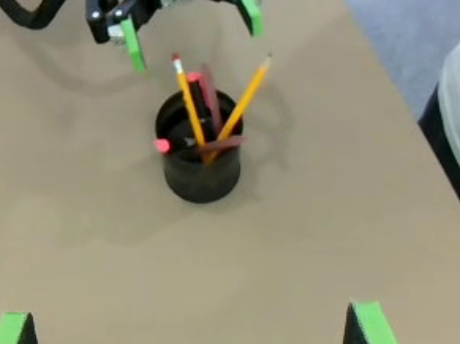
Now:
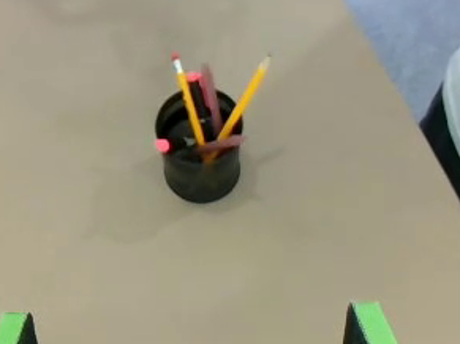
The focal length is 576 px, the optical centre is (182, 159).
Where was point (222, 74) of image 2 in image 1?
[222, 75]
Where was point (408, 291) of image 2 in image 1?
[408, 291]
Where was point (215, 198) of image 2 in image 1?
[215, 198]
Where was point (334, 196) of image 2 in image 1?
[334, 196]
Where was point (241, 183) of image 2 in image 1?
[241, 183]
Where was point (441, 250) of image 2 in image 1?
[441, 250]
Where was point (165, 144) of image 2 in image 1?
[165, 144]
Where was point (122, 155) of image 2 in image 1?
[122, 155]
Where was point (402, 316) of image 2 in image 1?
[401, 316]
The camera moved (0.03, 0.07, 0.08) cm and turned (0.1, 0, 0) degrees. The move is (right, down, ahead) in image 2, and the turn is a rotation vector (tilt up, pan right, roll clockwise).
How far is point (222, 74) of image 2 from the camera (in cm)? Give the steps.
In image 1: (222, 75)
Lens distortion: small
Without the rotation = (222, 75) rotated by (-0.1, 0, 0) degrees = (222, 76)
Disparity in y = 76 - 74 = 2 px, too small to triangulate
Depth ≈ 67.1 cm
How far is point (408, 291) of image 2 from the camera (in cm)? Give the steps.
In image 1: (408, 291)
Lens distortion: too large to triangulate
Depth ≈ 54.5 cm
